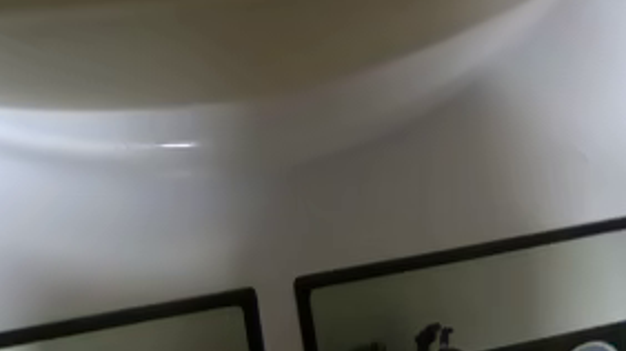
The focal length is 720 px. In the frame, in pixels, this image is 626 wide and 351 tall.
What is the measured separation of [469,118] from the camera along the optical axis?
108 millimetres

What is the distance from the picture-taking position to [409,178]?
10.7cm

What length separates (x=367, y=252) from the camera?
0.345 ft

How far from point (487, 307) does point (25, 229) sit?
6.6cm

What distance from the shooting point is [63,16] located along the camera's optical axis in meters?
0.104

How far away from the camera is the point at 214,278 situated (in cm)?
10.5

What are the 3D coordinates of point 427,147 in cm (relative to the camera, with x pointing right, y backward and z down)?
(1.7, -10.7, -0.4)

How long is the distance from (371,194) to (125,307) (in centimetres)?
3.7

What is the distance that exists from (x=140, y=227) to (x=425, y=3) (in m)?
0.053

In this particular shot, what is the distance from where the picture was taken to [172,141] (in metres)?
0.107

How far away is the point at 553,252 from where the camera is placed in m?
0.105

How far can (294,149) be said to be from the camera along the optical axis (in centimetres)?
10.8

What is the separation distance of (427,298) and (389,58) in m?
0.036

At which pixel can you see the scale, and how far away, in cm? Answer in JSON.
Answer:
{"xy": [29, 207], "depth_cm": 10.6}

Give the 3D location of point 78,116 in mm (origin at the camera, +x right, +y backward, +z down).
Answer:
(-33, -108, -9)
